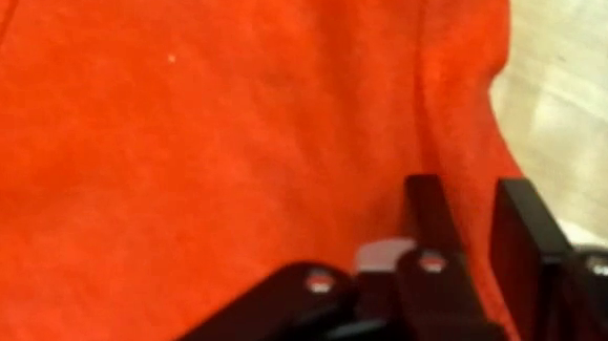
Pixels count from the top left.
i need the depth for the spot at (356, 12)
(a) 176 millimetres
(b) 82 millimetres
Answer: a
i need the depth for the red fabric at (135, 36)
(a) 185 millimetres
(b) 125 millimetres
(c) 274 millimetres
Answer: a
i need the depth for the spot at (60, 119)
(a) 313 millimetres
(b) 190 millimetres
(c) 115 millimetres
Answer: b
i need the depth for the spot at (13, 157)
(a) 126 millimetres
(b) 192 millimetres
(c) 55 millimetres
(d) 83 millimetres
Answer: b
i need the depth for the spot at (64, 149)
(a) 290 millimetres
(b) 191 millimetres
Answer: b
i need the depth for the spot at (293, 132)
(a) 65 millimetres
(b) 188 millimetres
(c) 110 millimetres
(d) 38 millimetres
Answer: b
